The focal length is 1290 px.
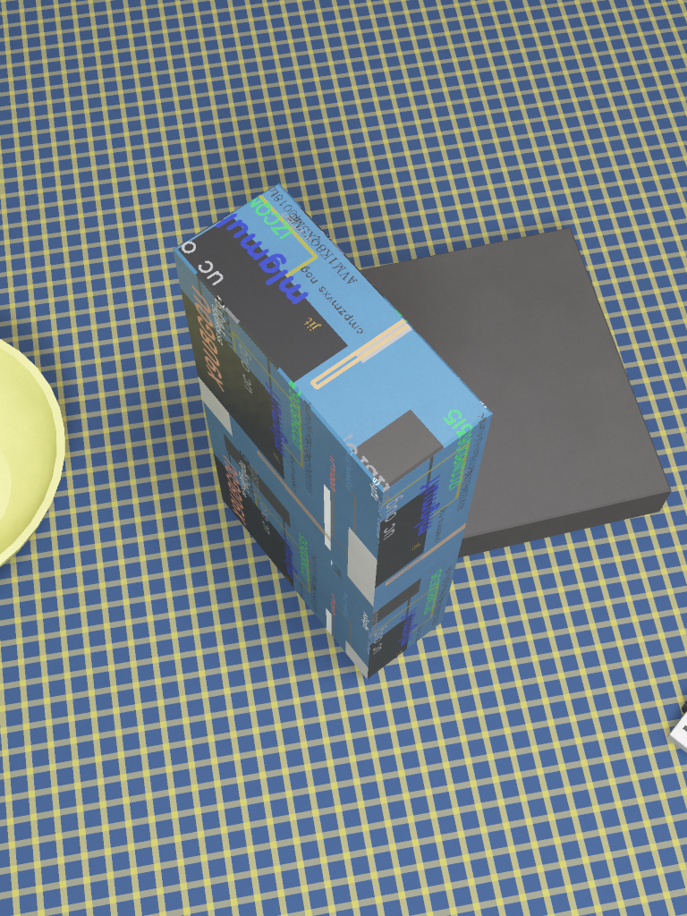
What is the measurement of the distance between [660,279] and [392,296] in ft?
0.394

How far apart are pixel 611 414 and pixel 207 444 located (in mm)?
159

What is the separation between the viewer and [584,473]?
49.0 centimetres

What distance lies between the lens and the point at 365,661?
460 millimetres

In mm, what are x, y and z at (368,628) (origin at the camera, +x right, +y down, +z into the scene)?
(8, 56, 424)

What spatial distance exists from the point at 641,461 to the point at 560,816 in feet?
0.444

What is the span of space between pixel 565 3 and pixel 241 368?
346 mm

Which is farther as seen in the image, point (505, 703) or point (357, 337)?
point (505, 703)

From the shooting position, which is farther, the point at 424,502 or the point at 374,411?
the point at 424,502

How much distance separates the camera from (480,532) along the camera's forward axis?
18.87 inches

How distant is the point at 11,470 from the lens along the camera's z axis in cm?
50.8

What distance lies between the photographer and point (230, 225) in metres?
0.353

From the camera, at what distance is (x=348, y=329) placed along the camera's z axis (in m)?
0.339

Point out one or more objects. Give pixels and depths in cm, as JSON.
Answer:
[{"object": "box", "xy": [534, 386], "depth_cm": 50.5}]

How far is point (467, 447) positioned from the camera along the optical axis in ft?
1.110

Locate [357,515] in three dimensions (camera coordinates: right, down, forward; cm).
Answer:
(0.4, 1.6, 35.3)

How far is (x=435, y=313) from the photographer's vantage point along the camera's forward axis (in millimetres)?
519

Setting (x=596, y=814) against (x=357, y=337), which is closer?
(x=357, y=337)
